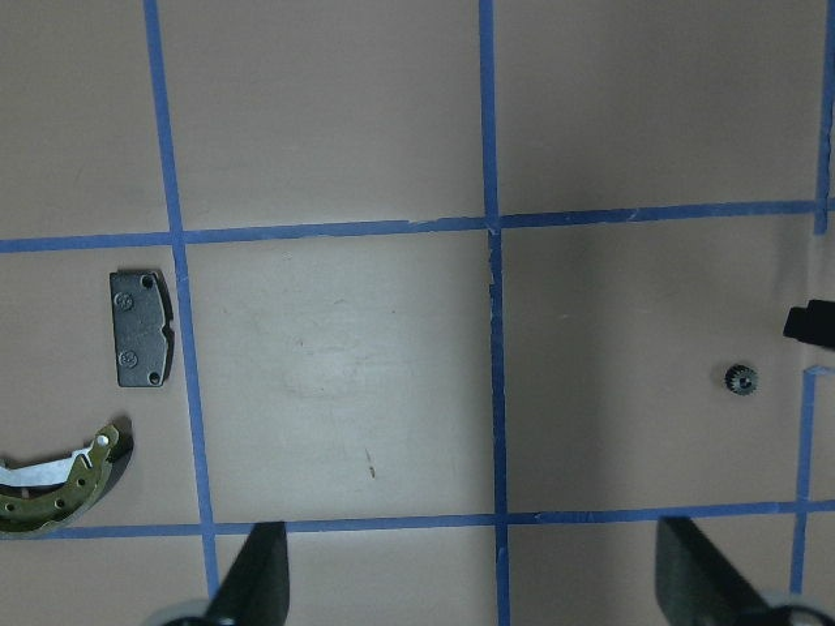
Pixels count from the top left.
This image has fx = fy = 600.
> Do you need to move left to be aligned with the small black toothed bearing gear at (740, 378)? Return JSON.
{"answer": false}
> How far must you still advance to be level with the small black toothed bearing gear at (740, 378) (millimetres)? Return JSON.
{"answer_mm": 306}
